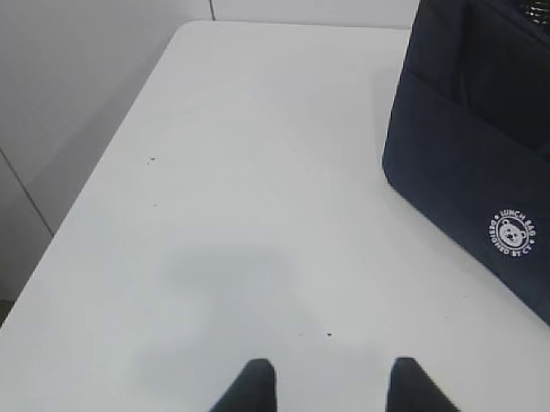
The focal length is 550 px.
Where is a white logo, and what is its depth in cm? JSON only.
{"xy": [513, 231], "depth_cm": 36.2}
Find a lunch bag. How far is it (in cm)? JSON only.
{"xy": [535, 138], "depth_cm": 32.4}
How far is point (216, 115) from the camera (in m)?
0.533
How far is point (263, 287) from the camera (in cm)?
40.2
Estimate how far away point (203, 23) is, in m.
0.639
